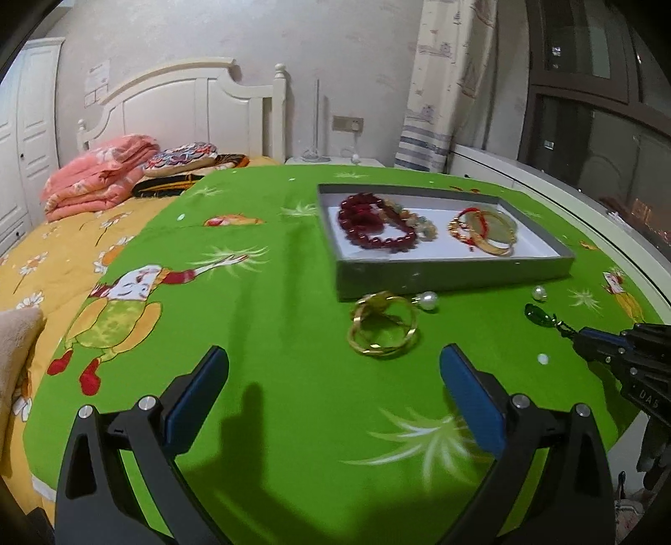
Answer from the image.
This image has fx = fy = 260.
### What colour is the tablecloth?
Mostly green

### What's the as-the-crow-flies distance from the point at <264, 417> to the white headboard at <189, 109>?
Approximately 157.8 cm.

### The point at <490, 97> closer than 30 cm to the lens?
No.

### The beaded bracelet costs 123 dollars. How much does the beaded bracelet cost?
The beaded bracelet costs 123 dollars.

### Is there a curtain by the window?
Yes, a curtain hangs beside the window.

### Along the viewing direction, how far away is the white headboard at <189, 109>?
Approximately 105.5 cm.

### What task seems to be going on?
Sorting jewelry into a box

